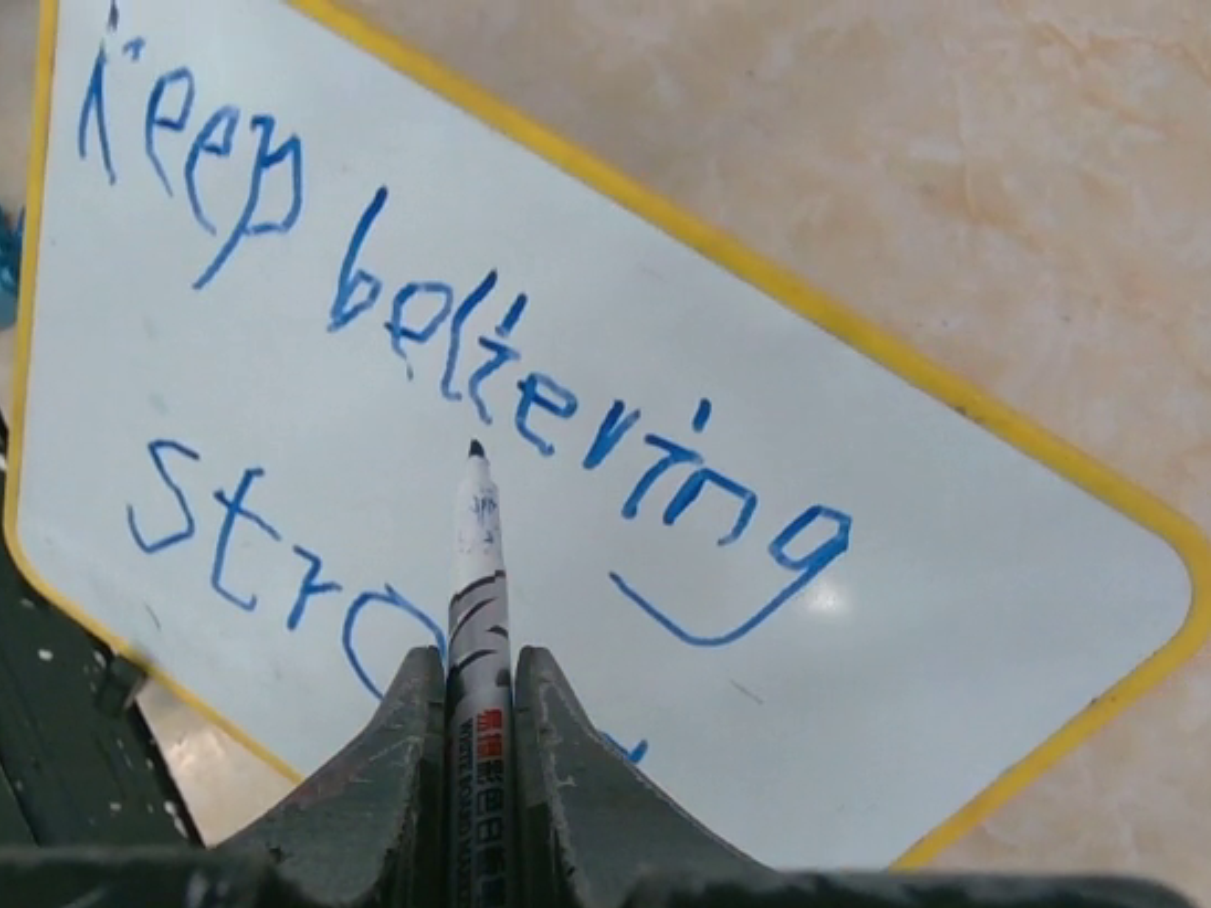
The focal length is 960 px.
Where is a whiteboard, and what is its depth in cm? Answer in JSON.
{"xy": [851, 595], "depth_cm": 25.0}
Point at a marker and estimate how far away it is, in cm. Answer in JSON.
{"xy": [480, 712], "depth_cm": 11.2}
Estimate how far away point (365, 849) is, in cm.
7.4
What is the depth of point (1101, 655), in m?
0.229
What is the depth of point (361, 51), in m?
0.241
